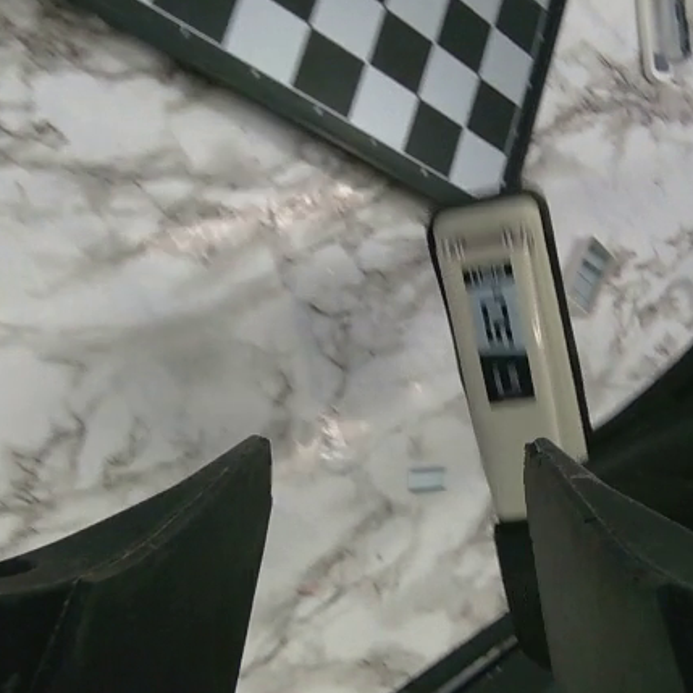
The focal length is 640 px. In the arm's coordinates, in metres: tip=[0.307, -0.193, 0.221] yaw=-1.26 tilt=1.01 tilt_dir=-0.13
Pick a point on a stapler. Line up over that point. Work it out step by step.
Stapler: pixel (506, 354)
Going straight down, the gripper lands at: (183, 406)
Error right in the image ≈ 0.038 m
Error up in the image ≈ 0.024 m
Image right, in the arm's axes = (cos(yaw), sin(yaw)) = (cos(-1.26), sin(-1.26)) = (0.306, -0.952)
Image up, in the arm's axes = (-sin(yaw), cos(yaw)) = (0.952, 0.306)
Move = error right * image right + error up * image up = 0.038 * (0.306, -0.952) + 0.024 * (0.952, 0.306) = (0.034, -0.029) m
Goal = tip + move = (0.307, -0.193) + (0.034, -0.029) = (0.341, -0.222) m
Distance to move = sqrt(0.034^2 + (-0.029)^2) = 0.045 m
Lined up before moving (within 0.02 m)? 0.045 >= 0.02, so no
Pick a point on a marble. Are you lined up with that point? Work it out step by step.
Marble: pixel (425, 478)
Going straight down, the gripper lands at: (183, 406)
Error right in the image ≈ 0.149 m
Error up in the image ≈ -0.051 m
Image right, in the arm's axes = (cos(yaw), sin(yaw)) = (cos(-1.26), sin(-1.26)) = (0.306, -0.952)
Image up, in the arm's axes = (-sin(yaw), cos(yaw)) = (0.952, 0.306)
Move = error right * image right + error up * image up = 0.149 * (0.306, -0.952) + (-0.051) * (0.952, 0.306) = (-0.003, -0.157) m
Goal = tip + move = (0.307, -0.193) + (-0.003, -0.157) = (0.304, -0.350) m
Distance to move = sqrt((-0.003)^2 + (-0.157)^2) = 0.157 m
Lined up (within 0.02 m)? 0.157 >= 0.02, so no
